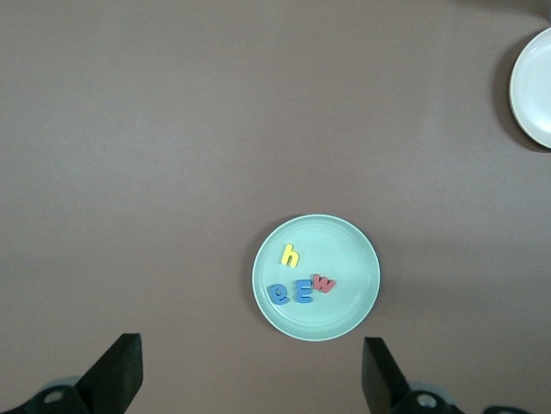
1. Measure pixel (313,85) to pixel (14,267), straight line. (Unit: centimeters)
55.1 cm
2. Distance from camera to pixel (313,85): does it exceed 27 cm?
yes
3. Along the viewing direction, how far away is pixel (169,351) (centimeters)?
59.9 cm
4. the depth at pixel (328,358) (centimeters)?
61.1 cm
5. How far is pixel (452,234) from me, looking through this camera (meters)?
0.613 m
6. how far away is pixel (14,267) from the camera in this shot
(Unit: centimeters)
58.3 cm
